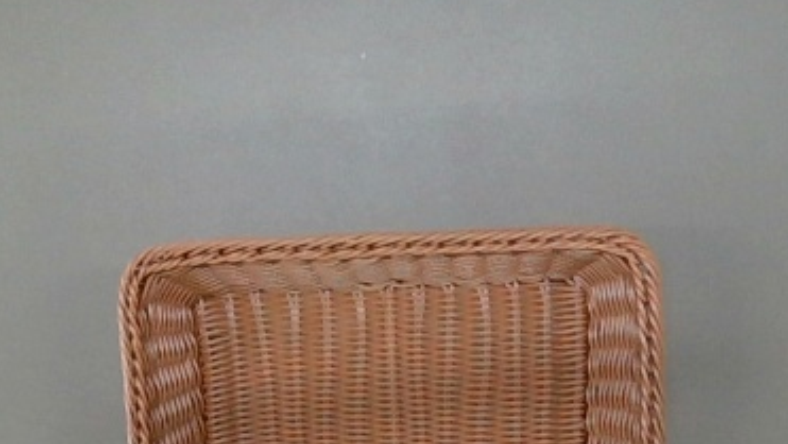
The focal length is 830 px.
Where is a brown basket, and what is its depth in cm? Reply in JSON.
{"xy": [379, 417], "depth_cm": 58.6}
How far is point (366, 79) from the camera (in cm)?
56.1
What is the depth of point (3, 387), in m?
0.603
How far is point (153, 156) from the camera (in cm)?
57.6
